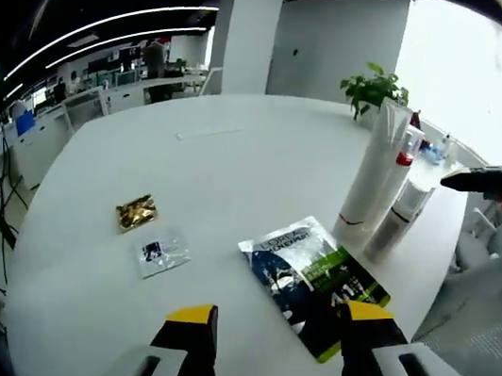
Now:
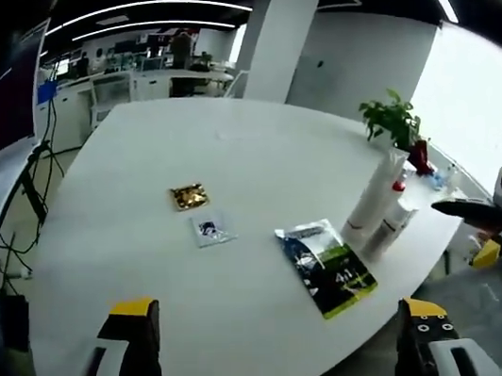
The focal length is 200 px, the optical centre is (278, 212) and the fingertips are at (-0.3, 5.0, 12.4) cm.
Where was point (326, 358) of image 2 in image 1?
out of view
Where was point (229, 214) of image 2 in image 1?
[181, 228]
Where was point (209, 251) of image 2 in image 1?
[153, 282]
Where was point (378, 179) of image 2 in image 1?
[374, 155]
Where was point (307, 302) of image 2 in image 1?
[290, 342]
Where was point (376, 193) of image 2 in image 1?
[375, 174]
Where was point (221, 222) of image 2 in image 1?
[170, 240]
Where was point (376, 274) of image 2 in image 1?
[386, 283]
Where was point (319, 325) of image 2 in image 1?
[310, 373]
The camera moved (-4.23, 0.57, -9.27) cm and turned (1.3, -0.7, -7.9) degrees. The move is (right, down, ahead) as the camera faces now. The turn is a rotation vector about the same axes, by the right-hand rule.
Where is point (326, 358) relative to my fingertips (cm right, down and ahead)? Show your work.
In image 1: out of view, so can't triangulate
Estimated depth ≈ 18.9 cm
Right of the camera ≈ 5.8 cm
Down from the camera ≈ 17.7 cm
From the fingertips = (right, down, depth) - fingertips = (5.8, 17.7, 18.9) - (-0.3, 5.0, 12.4) = (6.1, 12.7, 6.5) cm
If I closed now, would that point be between the fingertips? no
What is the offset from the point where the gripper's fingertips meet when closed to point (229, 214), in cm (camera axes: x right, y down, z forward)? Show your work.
In image 1: (181, 228)
Lens distortion: too large to triangulate
Estimated depth ≈ 32.8 cm
Right of the camera ≈ -8.2 cm
Down from the camera ≈ 0.3 cm
From the fingertips = (right, down, depth) - fingertips = (-8.2, 0.3, 32.8) - (-0.3, 5.0, 12.4) = (-7.9, -4.7, 20.4) cm
If I closed now, would that point be between the fingertips? no
